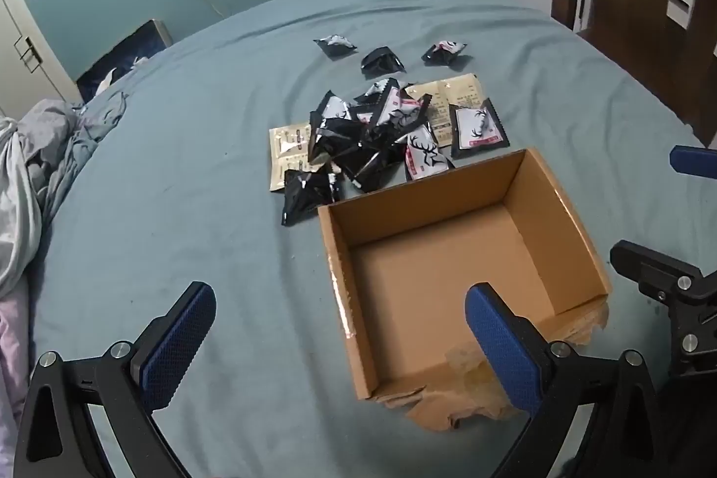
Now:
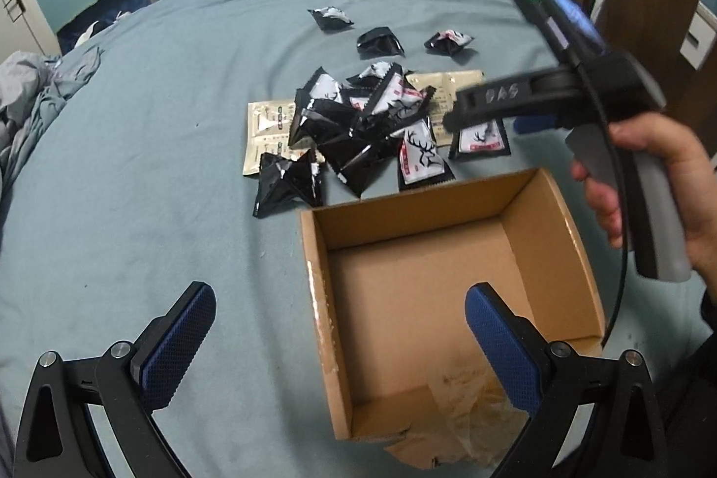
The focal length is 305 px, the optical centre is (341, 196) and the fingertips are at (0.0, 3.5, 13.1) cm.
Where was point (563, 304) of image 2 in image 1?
[568, 272]
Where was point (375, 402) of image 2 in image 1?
[399, 380]
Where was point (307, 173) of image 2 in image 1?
[326, 182]
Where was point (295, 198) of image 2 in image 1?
[317, 206]
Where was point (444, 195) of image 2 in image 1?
[442, 184]
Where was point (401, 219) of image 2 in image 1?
[411, 211]
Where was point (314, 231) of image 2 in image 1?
[330, 224]
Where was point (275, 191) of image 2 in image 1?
[298, 201]
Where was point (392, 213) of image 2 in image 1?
[401, 204]
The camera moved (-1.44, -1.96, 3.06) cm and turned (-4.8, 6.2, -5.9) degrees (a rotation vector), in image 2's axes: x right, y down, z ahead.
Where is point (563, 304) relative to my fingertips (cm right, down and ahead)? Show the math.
Same point in image 1: (568, 272)
Lens distortion: too large to triangulate
Estimated depth: about 16.2 cm
Right of the camera: about 15.6 cm
Down from the camera: about 7.6 cm
From the fingertips = (right, down, depth) - fingertips = (15.6, 7.6, 16.2) - (0.0, 3.5, 13.1) = (15.6, 4.1, 3.1) cm
Is that point where the fingertips would close? no
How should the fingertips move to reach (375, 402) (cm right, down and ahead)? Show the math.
Same point in image 1: (399, 380)
Lens distortion: too large to triangulate
Estimated depth: about 17.3 cm
Right of the camera: about 2.3 cm
Down from the camera: about 14.2 cm
From the fingertips = (right, down, depth) - fingertips = (2.3, 14.2, 17.3) - (0.0, 3.5, 13.1) = (2.3, 10.7, 4.2) cm
Is that point where the fingertips would close? no
